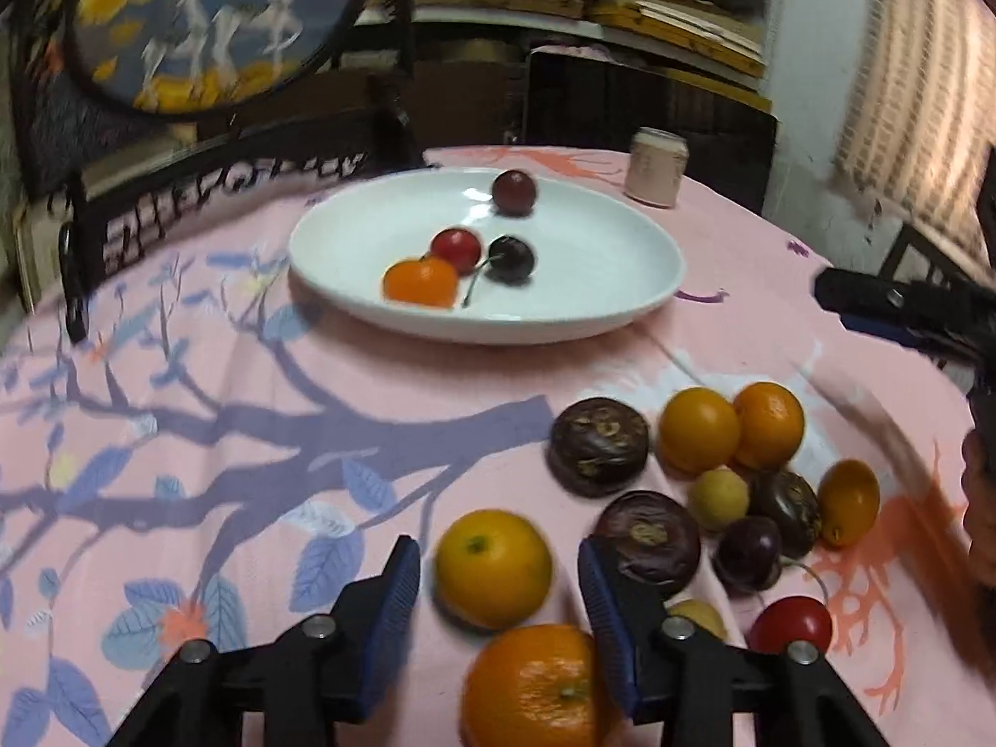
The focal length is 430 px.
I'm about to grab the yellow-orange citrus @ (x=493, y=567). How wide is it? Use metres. ~0.035 m
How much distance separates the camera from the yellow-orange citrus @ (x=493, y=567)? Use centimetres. ~11.3 cm
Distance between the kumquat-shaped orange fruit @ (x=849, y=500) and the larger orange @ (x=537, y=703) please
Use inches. ~6.1 in
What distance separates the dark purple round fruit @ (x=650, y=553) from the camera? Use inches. ~5.2 in
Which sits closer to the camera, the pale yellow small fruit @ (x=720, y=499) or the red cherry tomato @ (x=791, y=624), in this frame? The red cherry tomato
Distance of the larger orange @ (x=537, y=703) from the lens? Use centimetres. ~8.6 cm
